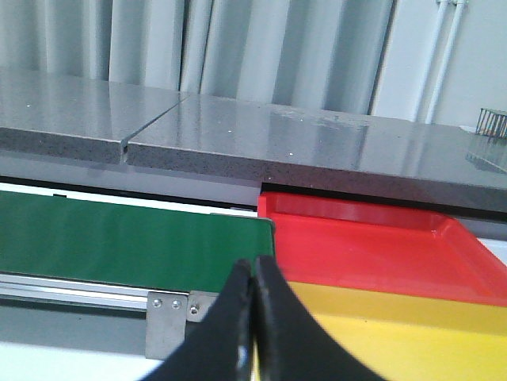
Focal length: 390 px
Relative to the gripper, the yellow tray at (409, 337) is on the right.
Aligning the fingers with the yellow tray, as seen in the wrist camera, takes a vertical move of 22 cm down.
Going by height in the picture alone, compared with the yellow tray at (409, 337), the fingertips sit higher.
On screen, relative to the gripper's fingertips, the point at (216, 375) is lower.
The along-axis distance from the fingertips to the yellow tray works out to 23 cm.
